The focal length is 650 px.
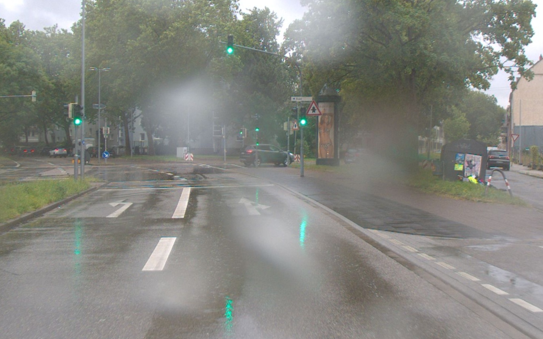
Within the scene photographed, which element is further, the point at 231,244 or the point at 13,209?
the point at 13,209

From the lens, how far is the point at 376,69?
29.4m

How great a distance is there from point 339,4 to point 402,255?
18784mm

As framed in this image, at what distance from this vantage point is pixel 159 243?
10.3 m

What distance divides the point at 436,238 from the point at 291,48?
17.0m

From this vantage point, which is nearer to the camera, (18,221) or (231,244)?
(231,244)

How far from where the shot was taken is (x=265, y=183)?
86.6 feet

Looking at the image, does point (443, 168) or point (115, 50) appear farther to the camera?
point (115, 50)

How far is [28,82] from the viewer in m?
65.1

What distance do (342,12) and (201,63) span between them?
4495cm

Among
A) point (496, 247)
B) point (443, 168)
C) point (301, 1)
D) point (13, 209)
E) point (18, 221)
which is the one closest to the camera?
point (496, 247)

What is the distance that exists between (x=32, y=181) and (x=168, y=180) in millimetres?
9256

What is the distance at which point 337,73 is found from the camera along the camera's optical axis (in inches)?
1557

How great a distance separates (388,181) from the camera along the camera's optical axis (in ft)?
84.1

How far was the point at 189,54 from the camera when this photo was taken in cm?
6815

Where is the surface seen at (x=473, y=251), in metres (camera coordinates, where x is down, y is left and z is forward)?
(1.13, -2.91, 9.34)

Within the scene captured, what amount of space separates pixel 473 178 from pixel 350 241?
1518 centimetres

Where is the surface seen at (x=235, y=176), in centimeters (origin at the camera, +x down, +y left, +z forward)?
(34, 183, 3281)

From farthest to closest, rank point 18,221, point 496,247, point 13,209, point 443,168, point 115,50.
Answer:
point 115,50 → point 443,168 → point 13,209 → point 18,221 → point 496,247

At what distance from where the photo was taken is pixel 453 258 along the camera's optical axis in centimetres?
877

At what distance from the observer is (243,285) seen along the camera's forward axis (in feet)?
23.7

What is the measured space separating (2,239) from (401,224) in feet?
25.5

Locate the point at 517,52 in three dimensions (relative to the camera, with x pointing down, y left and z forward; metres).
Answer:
(-4.97, -10.94, 28.59)
